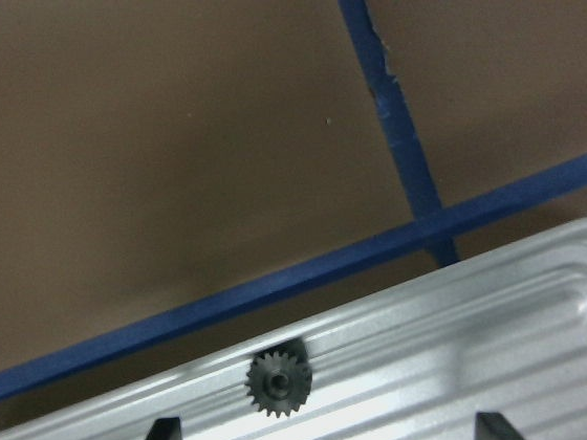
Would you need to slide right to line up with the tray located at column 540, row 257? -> yes
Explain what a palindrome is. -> A palindrome is a word or phrase that reads the same forwards and backwards, such as "level".
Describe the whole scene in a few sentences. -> A small dark gear with a hole in its middle lies on a pale, ridged, tray-like surface. Beyond it is a brown surface crossed by dark blue strips, one of which looks scuffed. Dark tips, probably the gripper's fingers, poke in at the bottom edge.
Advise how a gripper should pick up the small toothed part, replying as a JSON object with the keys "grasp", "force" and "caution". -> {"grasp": "close the fingers on opposite sides of its outer rim", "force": "gentle", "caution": "avoid damaging the teeth or scraping the surface beneath it"}
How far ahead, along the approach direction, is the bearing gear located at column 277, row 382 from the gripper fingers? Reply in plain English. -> Around 6 millimetres forward.
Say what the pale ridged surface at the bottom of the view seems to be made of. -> It seems to be made of metal or a smooth, shiny plastic.
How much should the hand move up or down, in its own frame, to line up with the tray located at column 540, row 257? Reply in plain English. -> Jog 55 millimetres up.
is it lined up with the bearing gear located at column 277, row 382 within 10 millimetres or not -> no
